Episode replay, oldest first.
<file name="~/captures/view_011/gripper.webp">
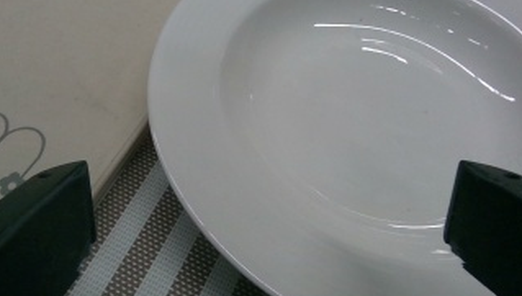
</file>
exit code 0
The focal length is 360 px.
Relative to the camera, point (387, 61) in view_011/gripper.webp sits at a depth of 7.8 inches.
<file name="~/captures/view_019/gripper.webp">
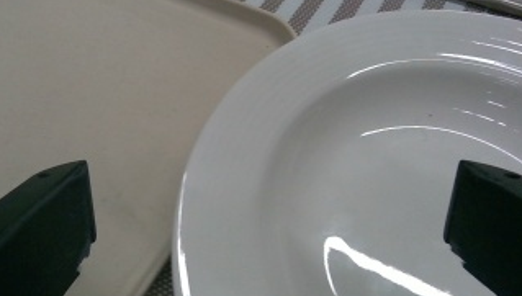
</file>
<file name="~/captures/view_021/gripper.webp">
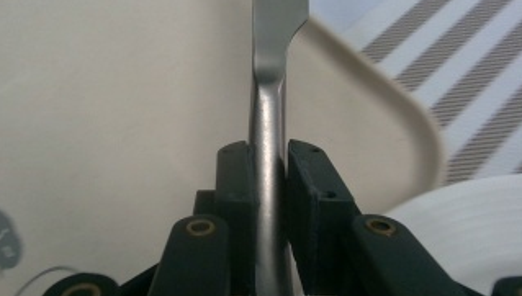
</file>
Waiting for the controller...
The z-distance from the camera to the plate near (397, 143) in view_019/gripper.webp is 6.8 inches.
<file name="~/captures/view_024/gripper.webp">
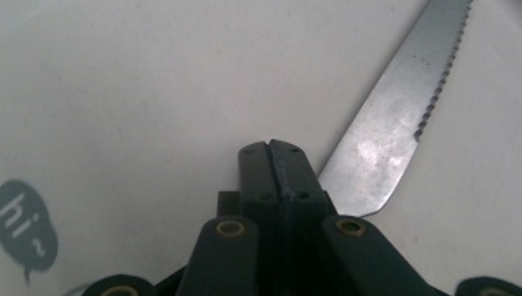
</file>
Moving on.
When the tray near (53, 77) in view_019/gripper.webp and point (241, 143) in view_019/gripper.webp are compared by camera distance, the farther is the tray near (53, 77) in view_019/gripper.webp.
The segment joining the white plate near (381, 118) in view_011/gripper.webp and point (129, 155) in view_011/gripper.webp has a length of 4.8 inches.
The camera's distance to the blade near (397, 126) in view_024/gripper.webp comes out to 4.6 inches.
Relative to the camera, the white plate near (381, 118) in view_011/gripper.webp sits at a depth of 7.1 inches.
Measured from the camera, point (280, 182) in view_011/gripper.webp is 6.1 inches away.
